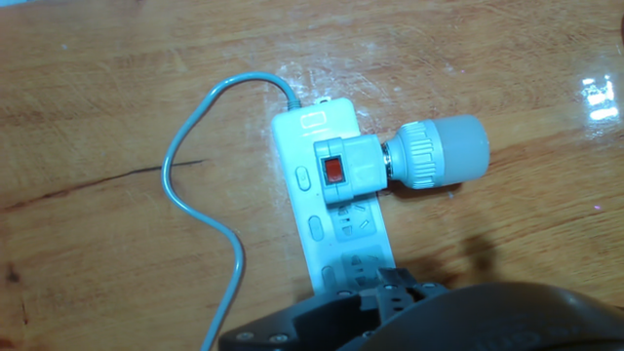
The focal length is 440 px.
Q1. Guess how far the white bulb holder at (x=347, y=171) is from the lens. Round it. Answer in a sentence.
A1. The picture puts the white bulb holder at (x=347, y=171) at a depth of 30 centimetres.

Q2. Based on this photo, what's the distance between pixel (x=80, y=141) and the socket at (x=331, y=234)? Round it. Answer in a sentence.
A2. The segment joining pixel (x=80, y=141) and the socket at (x=331, y=234) has a length of 24 centimetres.

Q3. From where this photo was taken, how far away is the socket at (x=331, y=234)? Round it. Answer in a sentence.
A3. The estimated depth of the socket at (x=331, y=234) from the camera is 36 centimetres.

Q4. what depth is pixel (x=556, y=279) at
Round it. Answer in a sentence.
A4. From where the picture was taken, pixel (x=556, y=279) is about 38 centimetres away.

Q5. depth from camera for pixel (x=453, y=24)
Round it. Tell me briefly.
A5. Pixel (x=453, y=24) has a depth from the camera of 39 centimetres.

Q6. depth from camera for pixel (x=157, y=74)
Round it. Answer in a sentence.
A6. From the look of it, pixel (x=157, y=74) is 40 centimetres from the camera.

